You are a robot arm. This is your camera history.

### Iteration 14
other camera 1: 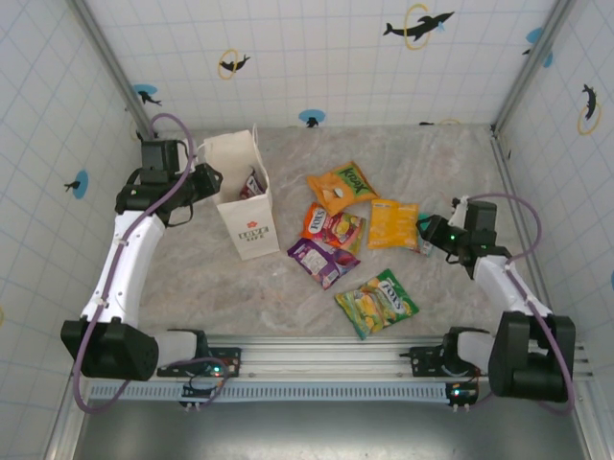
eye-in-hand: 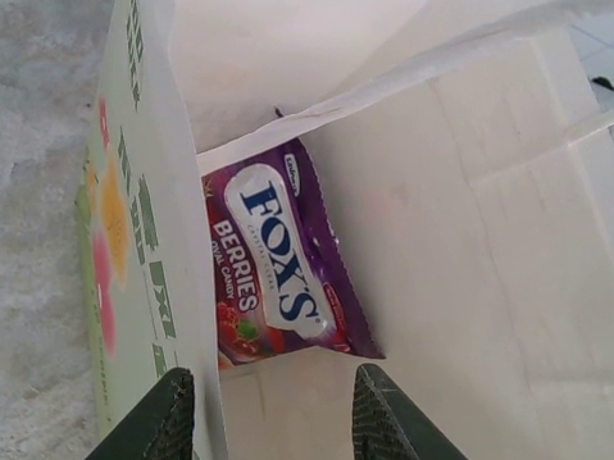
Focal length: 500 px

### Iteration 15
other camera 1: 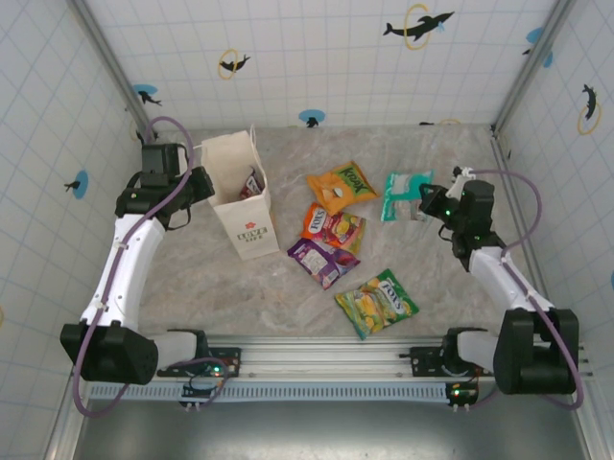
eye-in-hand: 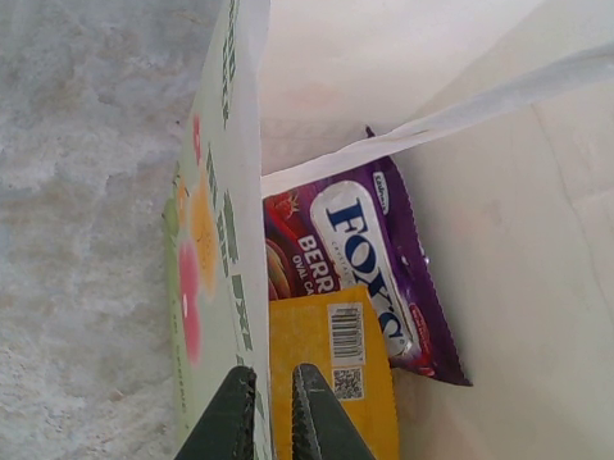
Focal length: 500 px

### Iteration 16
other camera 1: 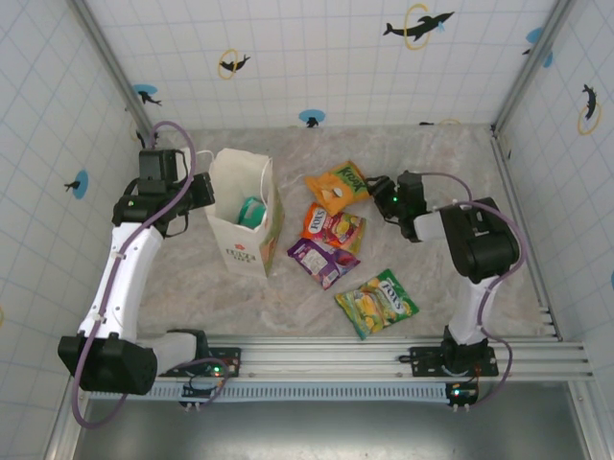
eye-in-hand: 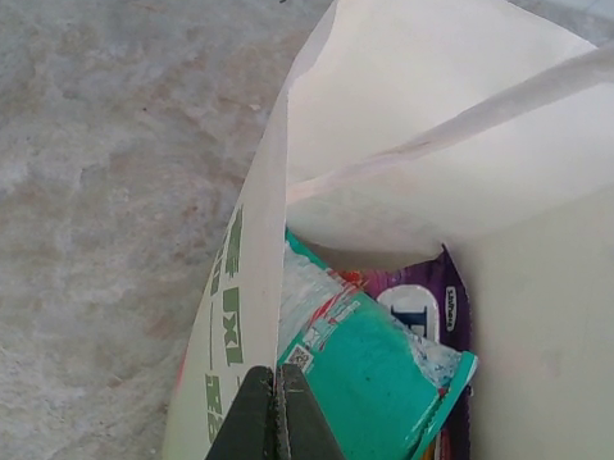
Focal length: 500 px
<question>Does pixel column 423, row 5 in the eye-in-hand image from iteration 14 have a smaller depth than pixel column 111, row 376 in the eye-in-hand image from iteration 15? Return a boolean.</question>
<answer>true</answer>
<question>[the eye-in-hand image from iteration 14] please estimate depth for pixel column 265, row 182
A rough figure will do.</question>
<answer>about 0.26 meters</answer>
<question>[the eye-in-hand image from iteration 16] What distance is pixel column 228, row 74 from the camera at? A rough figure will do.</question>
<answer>about 0.40 meters</answer>
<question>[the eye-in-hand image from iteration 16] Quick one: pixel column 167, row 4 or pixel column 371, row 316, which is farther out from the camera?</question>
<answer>pixel column 167, row 4</answer>
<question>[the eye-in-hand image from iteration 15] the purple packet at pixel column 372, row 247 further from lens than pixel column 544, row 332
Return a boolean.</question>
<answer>true</answer>
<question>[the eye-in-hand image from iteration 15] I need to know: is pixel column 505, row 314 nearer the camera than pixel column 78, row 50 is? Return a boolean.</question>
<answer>true</answer>
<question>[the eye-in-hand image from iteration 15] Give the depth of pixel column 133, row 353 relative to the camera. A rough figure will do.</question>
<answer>about 0.32 meters</answer>
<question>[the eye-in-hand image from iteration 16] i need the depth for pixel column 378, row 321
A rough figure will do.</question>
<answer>about 0.26 meters</answer>
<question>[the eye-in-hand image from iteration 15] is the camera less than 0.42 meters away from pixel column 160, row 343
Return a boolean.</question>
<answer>true</answer>
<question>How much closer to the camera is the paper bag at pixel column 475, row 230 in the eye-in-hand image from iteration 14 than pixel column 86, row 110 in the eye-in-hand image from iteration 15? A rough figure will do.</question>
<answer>0.16 meters</answer>
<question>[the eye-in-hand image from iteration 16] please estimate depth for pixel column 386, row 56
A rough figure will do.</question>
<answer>about 0.15 meters</answer>
